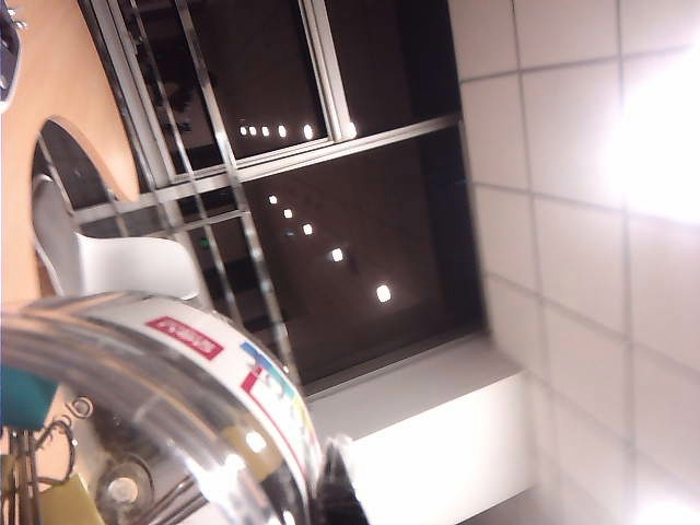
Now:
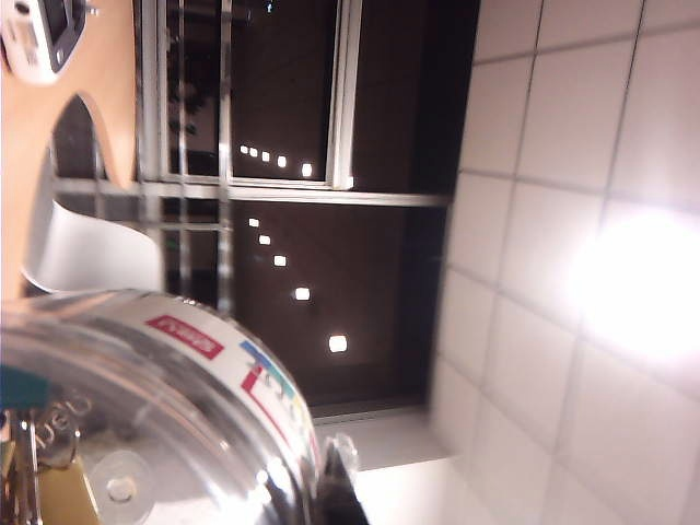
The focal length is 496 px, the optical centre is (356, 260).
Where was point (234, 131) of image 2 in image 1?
[226, 115]
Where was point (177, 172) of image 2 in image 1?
[184, 171]
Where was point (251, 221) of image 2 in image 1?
[269, 198]
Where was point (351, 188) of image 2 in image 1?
[356, 136]
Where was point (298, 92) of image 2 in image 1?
[274, 54]
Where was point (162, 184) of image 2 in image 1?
[173, 187]
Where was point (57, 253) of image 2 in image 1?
[96, 281]
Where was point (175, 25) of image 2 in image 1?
[135, 28]
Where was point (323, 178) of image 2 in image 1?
[325, 134]
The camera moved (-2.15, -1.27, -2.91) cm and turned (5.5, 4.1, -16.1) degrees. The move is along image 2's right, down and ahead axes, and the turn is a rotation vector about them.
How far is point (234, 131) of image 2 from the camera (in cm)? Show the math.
Same point in image 1: (226, 115)
Lens distortion: small
Corrected for the turn = (226, 115) rotated by (-5.5, -4.1, 16.1) degrees = (231, 128)
Disparity in x = 231 - 234 = -3 px, too small to triangulate
Depth ~ 278.5 cm
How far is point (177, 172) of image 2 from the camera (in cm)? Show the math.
Same point in image 1: (184, 171)
Lens distortion: small
Corrected for the turn = (184, 171) rotated by (-5.5, -4.1, 16.1) degrees = (172, 168)
Disparity in x = 172 - 177 = -5 px, too small to triangulate
Depth ~ 272.6 cm
